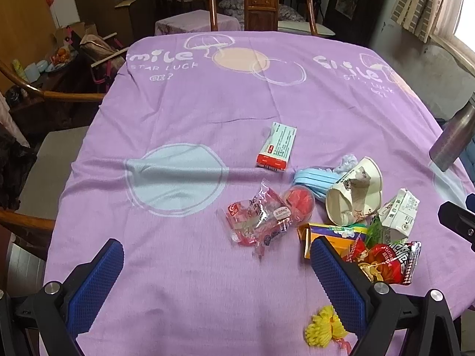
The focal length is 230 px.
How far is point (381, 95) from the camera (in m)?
0.48
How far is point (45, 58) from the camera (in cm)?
145.5
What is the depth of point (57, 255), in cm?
25.6
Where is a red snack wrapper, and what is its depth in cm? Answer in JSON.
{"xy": [385, 262], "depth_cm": 19.0}
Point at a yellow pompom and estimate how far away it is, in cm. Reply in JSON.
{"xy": [323, 327], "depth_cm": 20.1}
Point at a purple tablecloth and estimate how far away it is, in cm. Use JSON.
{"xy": [180, 116], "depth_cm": 42.1}
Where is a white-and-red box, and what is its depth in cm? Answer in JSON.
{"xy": [278, 146], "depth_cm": 33.4}
